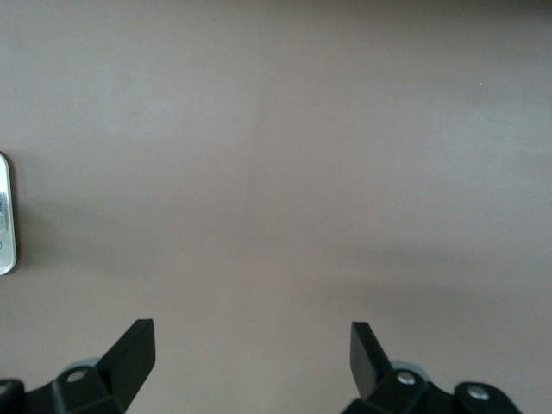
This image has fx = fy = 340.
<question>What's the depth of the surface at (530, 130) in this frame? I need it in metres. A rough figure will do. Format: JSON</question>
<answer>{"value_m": 0.54}</answer>
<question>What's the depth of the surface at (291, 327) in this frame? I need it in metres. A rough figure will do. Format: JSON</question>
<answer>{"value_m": 0.60}</answer>
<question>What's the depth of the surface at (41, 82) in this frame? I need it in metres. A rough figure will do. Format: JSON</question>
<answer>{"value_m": 0.54}</answer>
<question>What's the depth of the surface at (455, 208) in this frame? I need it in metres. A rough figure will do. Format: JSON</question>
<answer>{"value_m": 0.57}</answer>
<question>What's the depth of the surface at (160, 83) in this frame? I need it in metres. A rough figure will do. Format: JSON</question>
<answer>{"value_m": 0.54}</answer>
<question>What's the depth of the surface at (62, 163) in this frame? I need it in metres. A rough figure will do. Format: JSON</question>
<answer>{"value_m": 0.56}</answer>
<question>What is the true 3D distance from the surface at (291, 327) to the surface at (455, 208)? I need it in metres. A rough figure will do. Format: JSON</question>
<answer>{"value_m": 0.35}</answer>
